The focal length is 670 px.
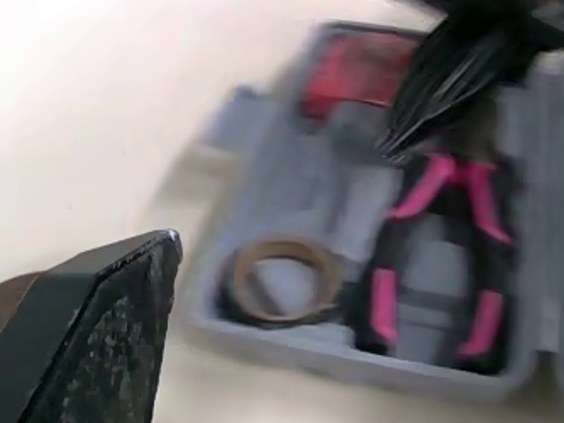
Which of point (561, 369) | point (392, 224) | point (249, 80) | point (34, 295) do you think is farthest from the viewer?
point (249, 80)

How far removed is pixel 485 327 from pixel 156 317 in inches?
6.27

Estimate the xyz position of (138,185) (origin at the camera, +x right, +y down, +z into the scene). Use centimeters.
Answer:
(-6.6, -1.2, 31.9)

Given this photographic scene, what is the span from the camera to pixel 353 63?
0.327m

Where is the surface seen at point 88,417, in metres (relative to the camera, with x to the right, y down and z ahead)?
(-0.019, 0.021, 0.070)

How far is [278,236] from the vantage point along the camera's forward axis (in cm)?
26.6

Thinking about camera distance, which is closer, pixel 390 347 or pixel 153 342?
pixel 153 342

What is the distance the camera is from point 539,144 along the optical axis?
0.285 meters

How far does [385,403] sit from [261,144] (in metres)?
0.124

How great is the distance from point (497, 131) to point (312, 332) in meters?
0.130

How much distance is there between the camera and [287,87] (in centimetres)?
32.2

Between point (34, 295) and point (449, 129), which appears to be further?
point (449, 129)

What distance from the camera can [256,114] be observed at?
1.032 ft

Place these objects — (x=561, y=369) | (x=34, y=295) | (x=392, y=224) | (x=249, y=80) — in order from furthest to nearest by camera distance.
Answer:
(x=249, y=80) → (x=392, y=224) → (x=561, y=369) → (x=34, y=295)

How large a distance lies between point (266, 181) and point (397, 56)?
3.74 inches

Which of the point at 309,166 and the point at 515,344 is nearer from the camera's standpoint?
the point at 515,344

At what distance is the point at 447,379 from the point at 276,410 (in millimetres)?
61

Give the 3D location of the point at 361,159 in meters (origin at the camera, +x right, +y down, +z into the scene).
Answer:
(0.035, -0.023, 0.291)

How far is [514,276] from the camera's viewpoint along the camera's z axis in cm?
23.8

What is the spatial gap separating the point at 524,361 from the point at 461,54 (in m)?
0.130

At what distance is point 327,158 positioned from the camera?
0.975ft

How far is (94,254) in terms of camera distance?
0.287 ft

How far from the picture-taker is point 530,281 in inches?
9.28
